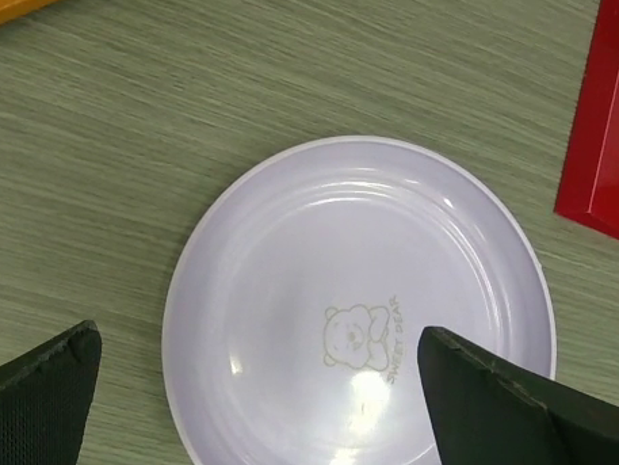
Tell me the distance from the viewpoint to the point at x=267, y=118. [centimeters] 28.0 cm.
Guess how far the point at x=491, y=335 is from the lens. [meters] 0.284 m.
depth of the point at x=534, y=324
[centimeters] 27.8 cm.
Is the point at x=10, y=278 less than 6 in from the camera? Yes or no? No.
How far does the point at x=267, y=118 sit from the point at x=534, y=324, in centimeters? 17.4 cm.
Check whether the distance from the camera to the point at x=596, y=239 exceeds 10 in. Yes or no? Yes.
